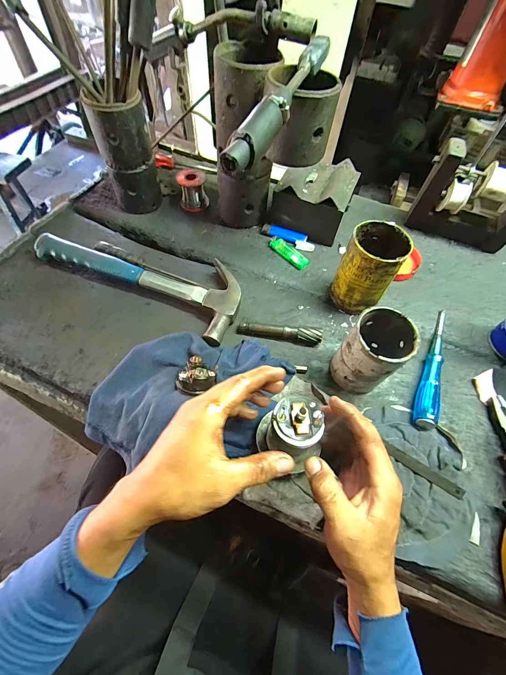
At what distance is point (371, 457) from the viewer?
0.880 ft

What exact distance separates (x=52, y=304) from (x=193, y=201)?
0.991 feet

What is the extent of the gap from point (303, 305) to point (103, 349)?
0.299m

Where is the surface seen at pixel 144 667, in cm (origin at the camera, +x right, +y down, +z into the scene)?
(-13.5, 40.7, 37.4)

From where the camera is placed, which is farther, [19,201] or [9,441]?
[19,201]

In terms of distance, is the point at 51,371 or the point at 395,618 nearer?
the point at 395,618

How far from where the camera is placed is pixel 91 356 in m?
0.421

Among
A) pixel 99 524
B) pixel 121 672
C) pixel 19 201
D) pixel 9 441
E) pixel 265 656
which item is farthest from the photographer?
pixel 19 201

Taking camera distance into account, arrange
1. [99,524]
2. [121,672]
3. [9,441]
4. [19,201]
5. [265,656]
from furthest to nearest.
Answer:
[19,201]
[9,441]
[265,656]
[121,672]
[99,524]

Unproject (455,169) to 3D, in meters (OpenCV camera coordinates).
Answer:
(0.319, -0.264, 0.477)

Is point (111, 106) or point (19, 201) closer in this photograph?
point (111, 106)

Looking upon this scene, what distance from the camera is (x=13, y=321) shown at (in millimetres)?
439

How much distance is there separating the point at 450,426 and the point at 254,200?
440 mm

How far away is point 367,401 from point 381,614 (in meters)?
0.212

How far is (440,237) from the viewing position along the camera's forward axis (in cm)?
56.9

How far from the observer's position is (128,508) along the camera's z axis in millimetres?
232

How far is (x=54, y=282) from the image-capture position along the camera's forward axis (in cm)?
48.6

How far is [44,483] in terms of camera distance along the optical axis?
1074mm

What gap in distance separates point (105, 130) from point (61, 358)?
1.084 ft

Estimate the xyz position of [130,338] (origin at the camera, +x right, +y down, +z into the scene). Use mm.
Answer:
(-178, 1, 440)

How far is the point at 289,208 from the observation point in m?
0.510

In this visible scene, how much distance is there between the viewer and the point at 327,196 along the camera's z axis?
470 millimetres

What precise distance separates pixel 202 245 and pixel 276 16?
30.5cm
